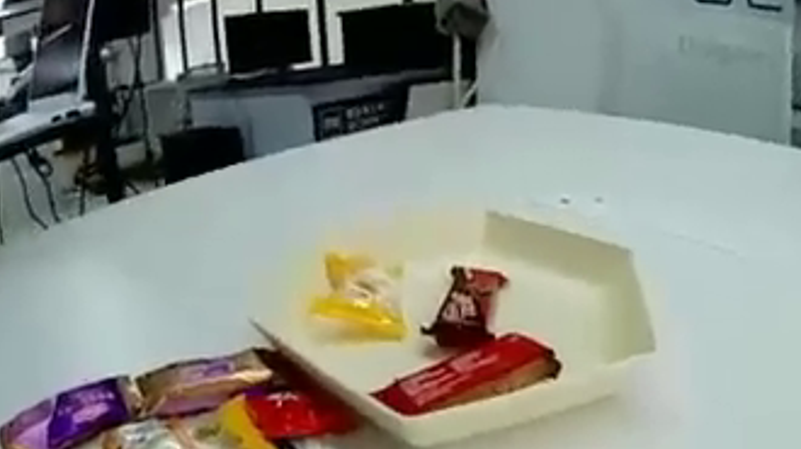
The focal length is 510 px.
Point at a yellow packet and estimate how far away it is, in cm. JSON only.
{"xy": [362, 299], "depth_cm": 28.0}
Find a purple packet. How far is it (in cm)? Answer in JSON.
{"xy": [88, 408], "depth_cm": 20.1}
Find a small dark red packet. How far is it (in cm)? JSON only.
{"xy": [464, 311], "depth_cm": 27.0}
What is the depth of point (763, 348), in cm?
24.9
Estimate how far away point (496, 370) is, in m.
0.222
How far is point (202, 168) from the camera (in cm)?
245.2
